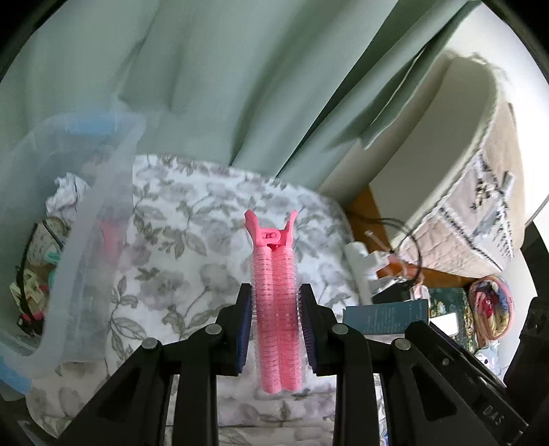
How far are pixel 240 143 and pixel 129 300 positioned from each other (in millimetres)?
351

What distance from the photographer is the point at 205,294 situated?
27.8 cm

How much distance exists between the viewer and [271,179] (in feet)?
1.573

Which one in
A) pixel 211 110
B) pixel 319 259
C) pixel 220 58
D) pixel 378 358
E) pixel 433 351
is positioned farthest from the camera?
pixel 319 259

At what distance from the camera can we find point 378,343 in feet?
0.237

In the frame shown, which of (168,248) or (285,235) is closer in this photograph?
(285,235)

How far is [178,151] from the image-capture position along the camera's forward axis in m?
0.391

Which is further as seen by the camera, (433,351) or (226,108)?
(226,108)

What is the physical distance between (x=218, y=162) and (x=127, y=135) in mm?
266

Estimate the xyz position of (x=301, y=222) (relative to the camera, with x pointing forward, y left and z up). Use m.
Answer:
(0.450, -0.060, 0.027)

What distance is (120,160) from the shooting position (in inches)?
6.10

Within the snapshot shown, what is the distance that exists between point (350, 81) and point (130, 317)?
1.662 feet

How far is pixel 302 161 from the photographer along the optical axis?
0.442m

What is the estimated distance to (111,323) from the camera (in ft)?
0.637

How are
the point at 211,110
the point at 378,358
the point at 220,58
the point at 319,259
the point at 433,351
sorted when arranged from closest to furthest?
the point at 378,358 → the point at 433,351 → the point at 220,58 → the point at 211,110 → the point at 319,259

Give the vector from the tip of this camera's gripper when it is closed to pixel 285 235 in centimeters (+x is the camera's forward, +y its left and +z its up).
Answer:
(-0.4, -0.8, 3.5)

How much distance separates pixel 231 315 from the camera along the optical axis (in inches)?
3.53

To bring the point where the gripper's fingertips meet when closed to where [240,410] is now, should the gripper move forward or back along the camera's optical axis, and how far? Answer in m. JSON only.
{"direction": "forward", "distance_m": 0.056}

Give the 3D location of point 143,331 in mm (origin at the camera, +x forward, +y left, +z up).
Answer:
(211, 164, -121)

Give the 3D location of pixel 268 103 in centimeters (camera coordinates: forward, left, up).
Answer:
(31.8, 0.8, 23.2)

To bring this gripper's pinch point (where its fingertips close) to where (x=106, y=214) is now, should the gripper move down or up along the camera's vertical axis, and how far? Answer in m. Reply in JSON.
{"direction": "up", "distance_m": 0.056}

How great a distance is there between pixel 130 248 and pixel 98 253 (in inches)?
4.55

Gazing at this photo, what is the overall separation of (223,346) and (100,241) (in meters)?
0.179

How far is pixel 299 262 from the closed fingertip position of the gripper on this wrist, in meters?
0.257

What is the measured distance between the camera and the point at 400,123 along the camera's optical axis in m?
0.349

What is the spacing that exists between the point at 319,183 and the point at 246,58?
0.353 m
